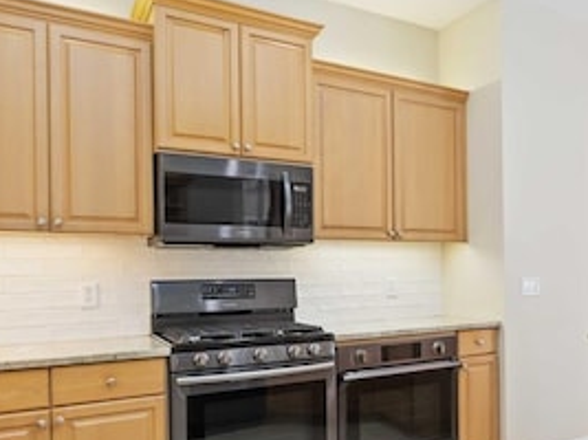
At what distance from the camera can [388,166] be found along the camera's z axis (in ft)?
11.6

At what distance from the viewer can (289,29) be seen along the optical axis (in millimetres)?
3224

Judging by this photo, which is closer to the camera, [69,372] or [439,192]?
[69,372]

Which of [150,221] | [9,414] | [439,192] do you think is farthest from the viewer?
[439,192]

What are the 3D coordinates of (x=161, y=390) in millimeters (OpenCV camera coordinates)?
(-509, 716, 2663)

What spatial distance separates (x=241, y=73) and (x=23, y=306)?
1.45m

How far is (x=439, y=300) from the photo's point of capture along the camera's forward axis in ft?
12.7

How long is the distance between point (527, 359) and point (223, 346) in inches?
70.2

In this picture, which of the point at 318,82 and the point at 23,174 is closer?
the point at 23,174

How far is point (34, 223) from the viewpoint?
2857 mm

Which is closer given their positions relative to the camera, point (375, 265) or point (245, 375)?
point (245, 375)

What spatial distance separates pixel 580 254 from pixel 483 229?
68 centimetres

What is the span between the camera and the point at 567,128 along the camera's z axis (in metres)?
3.57

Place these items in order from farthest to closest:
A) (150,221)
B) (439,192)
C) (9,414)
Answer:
(439,192) → (150,221) → (9,414)

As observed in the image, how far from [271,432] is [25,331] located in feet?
3.90

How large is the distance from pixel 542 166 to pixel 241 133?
69.7 inches

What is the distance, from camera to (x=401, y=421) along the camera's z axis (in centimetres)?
308

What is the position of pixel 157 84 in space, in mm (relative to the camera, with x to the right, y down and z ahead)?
(-556, -591, 3011)

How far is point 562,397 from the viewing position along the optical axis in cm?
340

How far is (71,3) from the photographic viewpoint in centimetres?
332

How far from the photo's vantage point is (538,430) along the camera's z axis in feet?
10.8

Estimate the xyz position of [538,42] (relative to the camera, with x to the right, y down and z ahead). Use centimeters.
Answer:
(150, -109, 353)

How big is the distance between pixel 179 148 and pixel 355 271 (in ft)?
4.13
